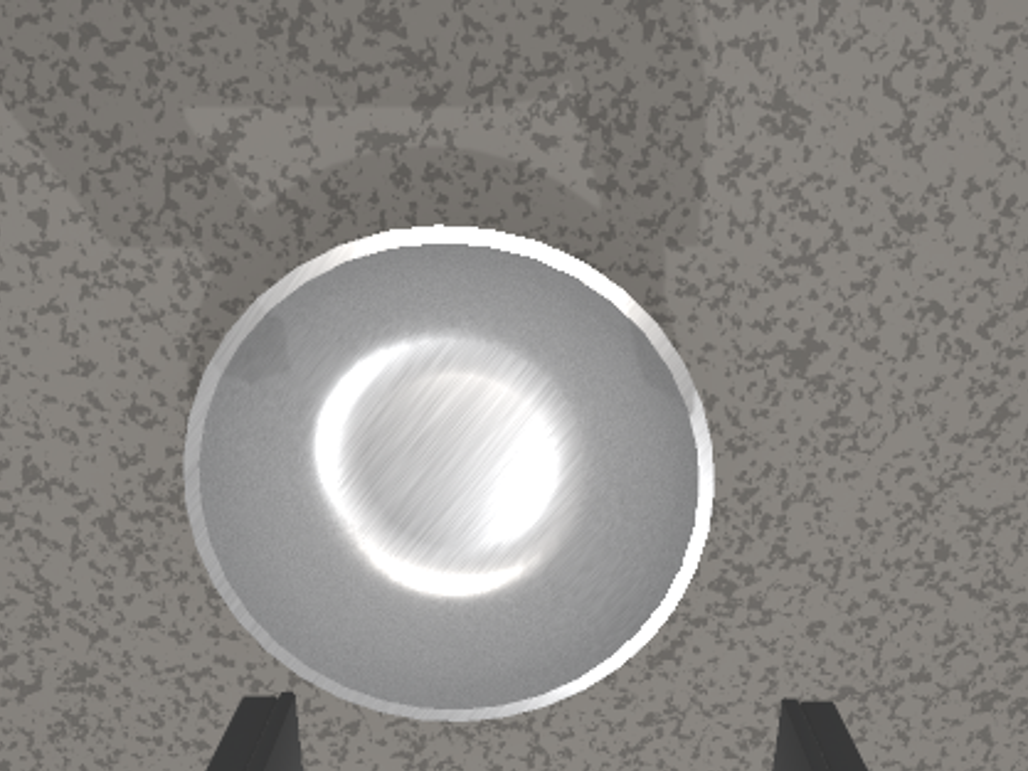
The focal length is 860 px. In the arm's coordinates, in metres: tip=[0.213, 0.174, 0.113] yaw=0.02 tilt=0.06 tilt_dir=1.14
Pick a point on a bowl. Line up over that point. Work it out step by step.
Bowl: pixel (449, 474)
Spot straight below the gripper: (527, 505)
Gap right in the image ≈ -0.018 m
Gap up in the image ≈ 0.007 m
Image right, in the arm's axes = (cos(yaw), sin(yaw)) = (cos(0.02), sin(0.02)) = (1.000, 0.020)
Image up, in the arm's axes = (-sin(yaw), cos(yaw)) = (-0.020, 1.000)
Move = gap right * image right + gap up * image up = -0.018 * (1.000, 0.020) + 0.007 * (-0.020, 1.000) = (-0.018, 0.007) m
New position = tip + move = (0.213, 0.174) + (-0.018, 0.007) = (0.195, 0.181) m
Distance to move = sqrt((-0.018)^2 + 0.007^2) = 0.019 m
Lined up to begin with (within 0.02 m)? 0.019 < 0.02, so yes
